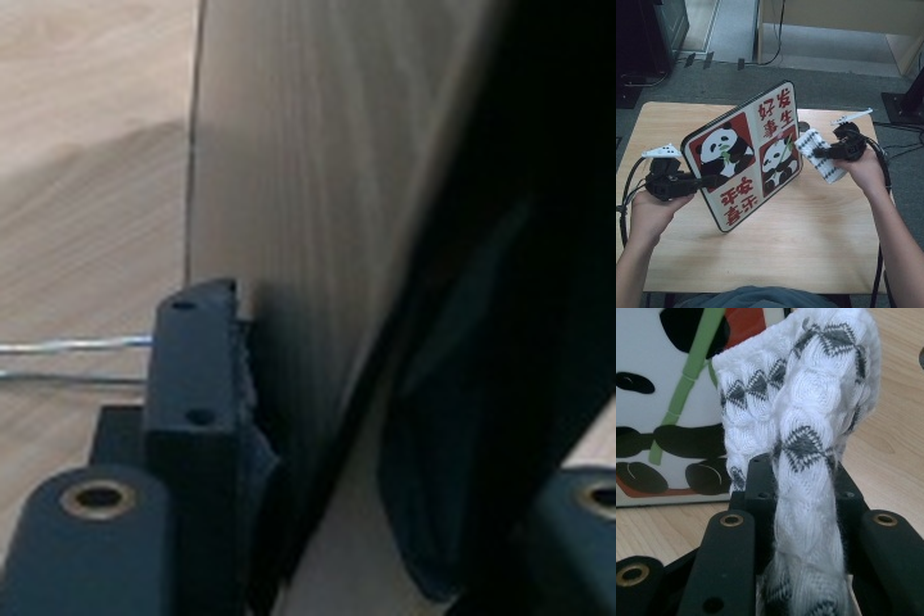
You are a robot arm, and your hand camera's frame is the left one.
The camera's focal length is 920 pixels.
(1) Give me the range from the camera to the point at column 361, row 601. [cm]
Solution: It's 8.1 cm away.
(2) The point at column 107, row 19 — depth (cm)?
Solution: Its depth is about 41.8 cm.
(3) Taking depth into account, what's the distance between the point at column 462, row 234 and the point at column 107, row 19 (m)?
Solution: About 0.398 m apart.
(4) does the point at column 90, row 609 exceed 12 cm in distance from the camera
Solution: Nope
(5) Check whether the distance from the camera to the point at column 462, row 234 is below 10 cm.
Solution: Yep
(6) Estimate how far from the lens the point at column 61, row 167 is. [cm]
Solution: It's 34.9 cm away.
